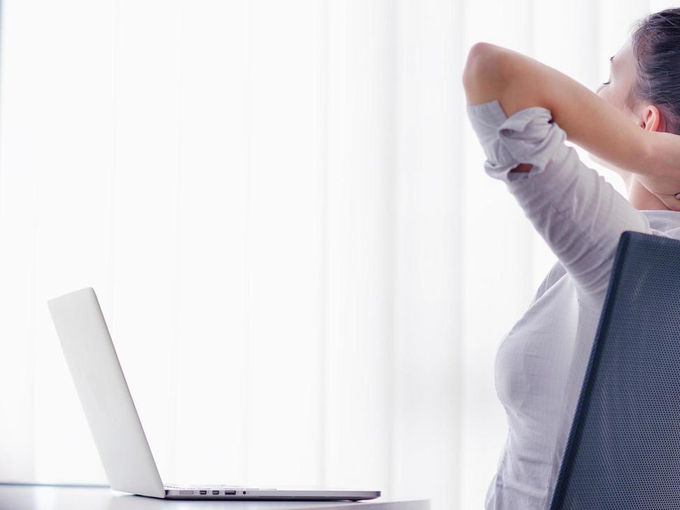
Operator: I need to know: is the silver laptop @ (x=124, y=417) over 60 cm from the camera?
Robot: Yes.
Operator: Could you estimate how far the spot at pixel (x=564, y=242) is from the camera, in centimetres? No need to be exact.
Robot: 125 cm.
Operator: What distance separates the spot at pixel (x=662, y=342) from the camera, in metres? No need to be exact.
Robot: 1.22 m.
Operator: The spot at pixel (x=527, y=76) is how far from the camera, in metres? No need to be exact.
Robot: 1.26 m.
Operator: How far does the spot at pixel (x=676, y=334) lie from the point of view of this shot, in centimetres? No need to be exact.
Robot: 123 cm.
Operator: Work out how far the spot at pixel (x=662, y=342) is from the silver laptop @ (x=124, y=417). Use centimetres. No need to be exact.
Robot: 63 cm.
